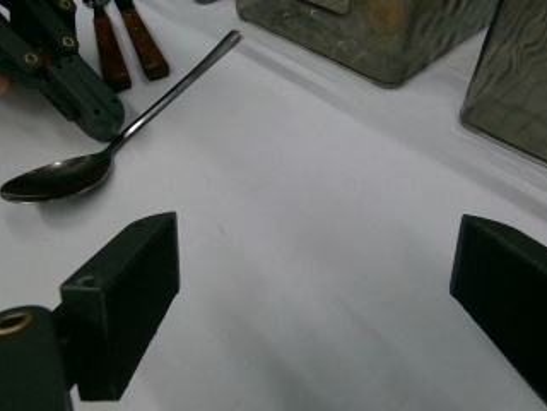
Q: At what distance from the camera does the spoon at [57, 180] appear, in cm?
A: 17.4 centimeters
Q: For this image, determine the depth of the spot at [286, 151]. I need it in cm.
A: 18.9 centimeters
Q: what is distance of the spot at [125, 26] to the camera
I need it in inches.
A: 11.0 inches
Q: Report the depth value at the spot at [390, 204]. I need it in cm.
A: 16.2 centimeters
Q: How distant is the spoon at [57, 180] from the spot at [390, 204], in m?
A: 0.153 meters
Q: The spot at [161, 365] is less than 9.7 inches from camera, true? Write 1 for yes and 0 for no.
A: 1
